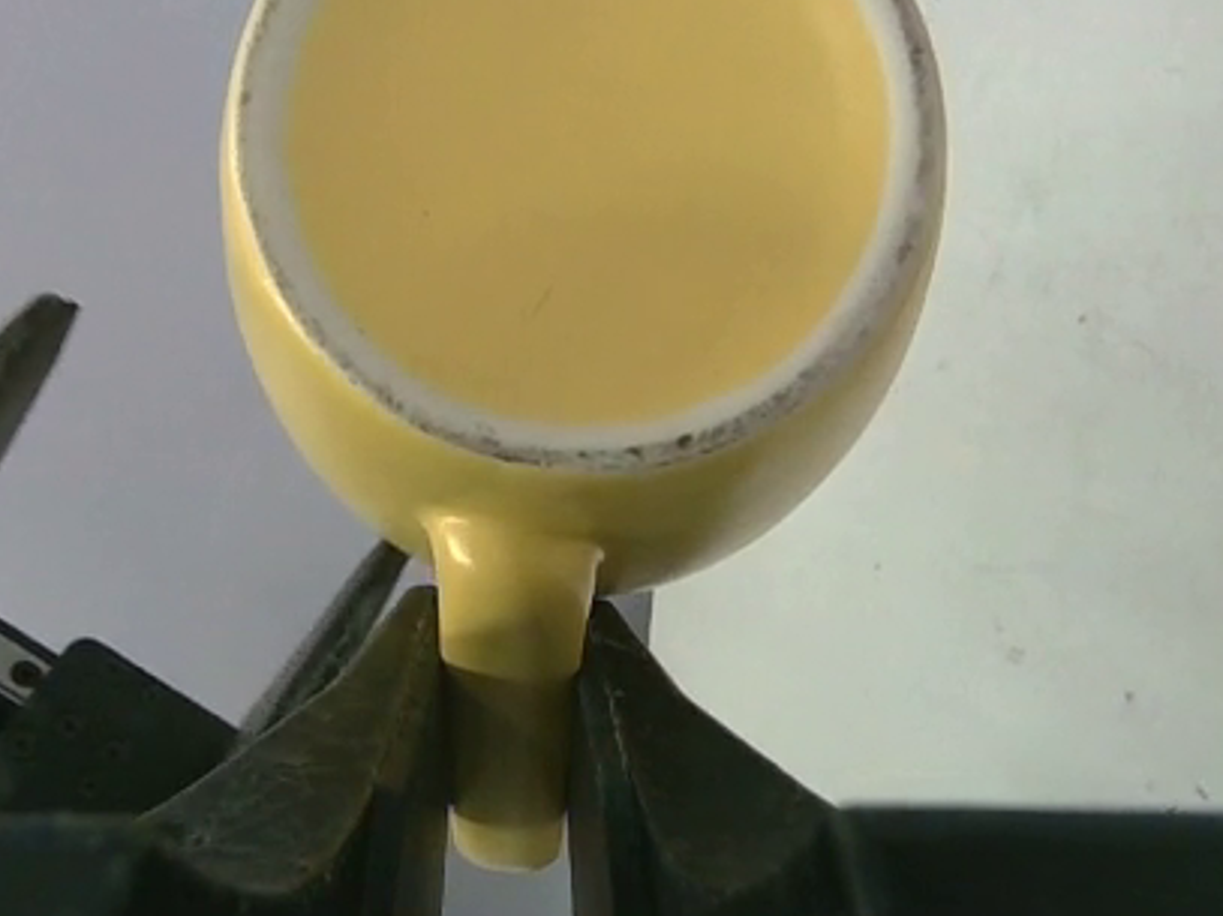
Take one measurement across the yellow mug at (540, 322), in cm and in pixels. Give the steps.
Real size ≈ 6.1 cm
Endpoints: (288, 430), (941, 153)
Size in pixels = sqrt((941 - 288)^2 + (430 - 153)^2) = 709 px
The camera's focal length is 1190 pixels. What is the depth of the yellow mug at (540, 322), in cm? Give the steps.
Distance = focal length * real size / size in pixels = 1190 * 6.1 / 709 = 10.2 cm
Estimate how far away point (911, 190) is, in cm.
9.8
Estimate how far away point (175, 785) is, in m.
0.232
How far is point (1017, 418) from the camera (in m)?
0.452
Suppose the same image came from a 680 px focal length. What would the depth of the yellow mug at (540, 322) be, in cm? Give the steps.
Distance = focal length * real size / size in pixels = 680 * 6.1 / 709 = 5.9 cm
